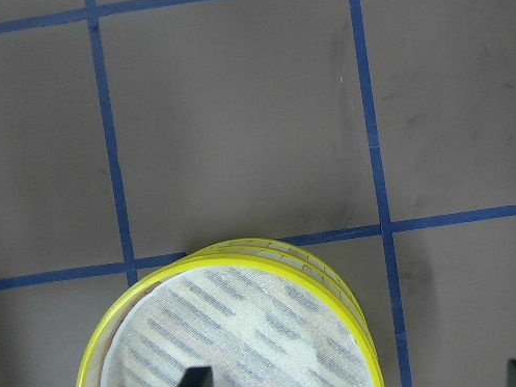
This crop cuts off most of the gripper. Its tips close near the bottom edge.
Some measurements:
[request] Moving forward 0.49 m along where it's aimed, does the hand stay short of the steamer? Yes or no?
[reply] No.
[request] Sideways, where's the steamer compared to the fingertips? Use metres.
[reply] left 0.082
